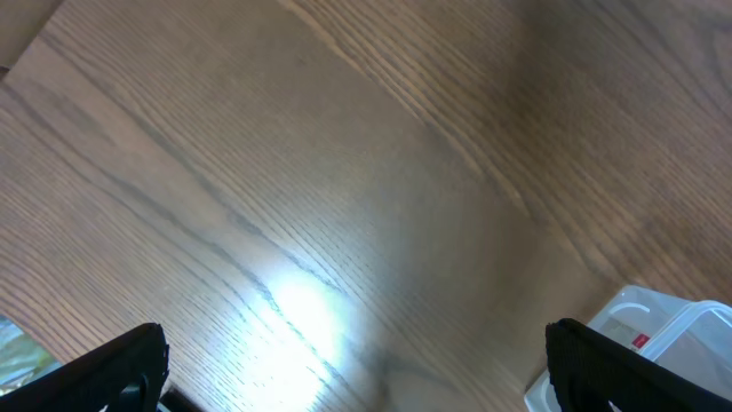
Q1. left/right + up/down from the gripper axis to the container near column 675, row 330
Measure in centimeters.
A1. Right 23.1 cm, down 13.3 cm

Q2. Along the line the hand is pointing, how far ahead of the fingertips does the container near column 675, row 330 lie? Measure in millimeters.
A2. 137 mm

